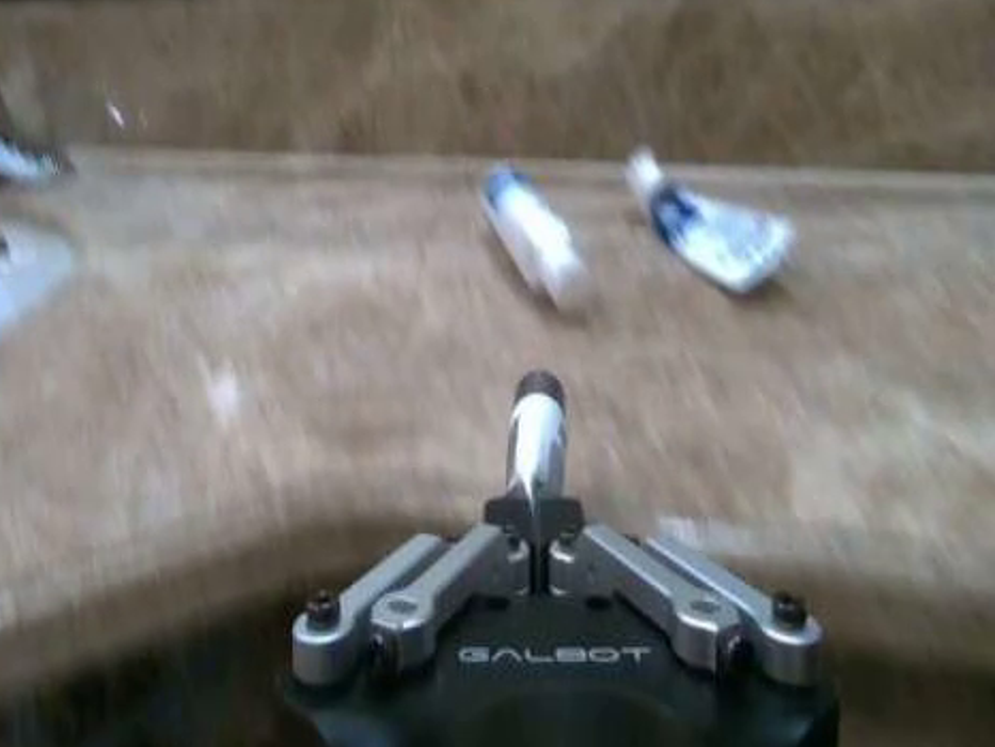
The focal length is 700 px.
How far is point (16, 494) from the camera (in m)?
0.343
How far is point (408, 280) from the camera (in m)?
0.500
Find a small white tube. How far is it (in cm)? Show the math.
Pixel: (534, 235)
Endpoints: (511, 254), (562, 223)
Size in the image = √((562 - 511)² + (254 - 223)²) = 60 px
True size ≈ 4.1 cm
Distance = focal length · true size / size in the image = 700 · 4.1 / 60 = 47.8 cm
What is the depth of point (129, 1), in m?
0.715
